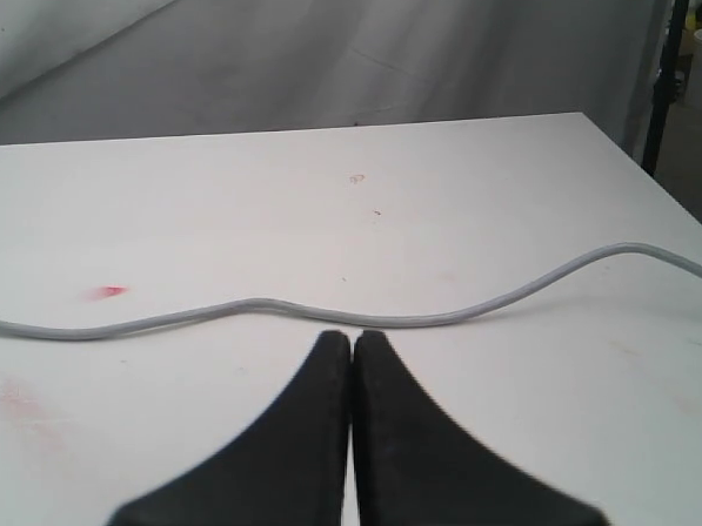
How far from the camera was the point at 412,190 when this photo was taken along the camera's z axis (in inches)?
21.66

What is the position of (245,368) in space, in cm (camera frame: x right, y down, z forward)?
(-6.7, 6.7, 37.1)

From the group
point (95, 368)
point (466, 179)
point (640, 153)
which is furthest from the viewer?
point (640, 153)

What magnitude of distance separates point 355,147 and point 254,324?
295 mm

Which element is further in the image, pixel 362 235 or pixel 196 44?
pixel 196 44

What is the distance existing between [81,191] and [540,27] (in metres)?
0.746

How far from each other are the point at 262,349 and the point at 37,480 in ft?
0.467

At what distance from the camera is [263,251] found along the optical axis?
47.4cm

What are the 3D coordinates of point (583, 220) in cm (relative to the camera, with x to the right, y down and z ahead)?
(19.9, -3.7, 50.0)

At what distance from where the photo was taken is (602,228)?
48.9cm

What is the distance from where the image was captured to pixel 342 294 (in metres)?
0.427

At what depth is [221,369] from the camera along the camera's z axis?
0.370 m

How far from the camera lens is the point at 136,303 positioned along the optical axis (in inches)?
16.77

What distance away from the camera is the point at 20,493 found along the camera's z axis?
0.303m

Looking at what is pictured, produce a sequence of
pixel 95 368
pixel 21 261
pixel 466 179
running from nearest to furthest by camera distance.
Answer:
pixel 95 368 → pixel 21 261 → pixel 466 179

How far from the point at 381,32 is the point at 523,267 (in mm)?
600

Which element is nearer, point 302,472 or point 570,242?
point 302,472

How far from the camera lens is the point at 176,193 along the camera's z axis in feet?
1.832

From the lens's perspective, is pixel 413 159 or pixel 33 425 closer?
pixel 33 425

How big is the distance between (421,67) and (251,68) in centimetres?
27.9

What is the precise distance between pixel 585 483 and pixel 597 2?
856 millimetres

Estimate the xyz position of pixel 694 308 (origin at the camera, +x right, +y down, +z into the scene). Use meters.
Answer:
(0.236, 0.031, 0.406)

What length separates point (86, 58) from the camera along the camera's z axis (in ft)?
2.874
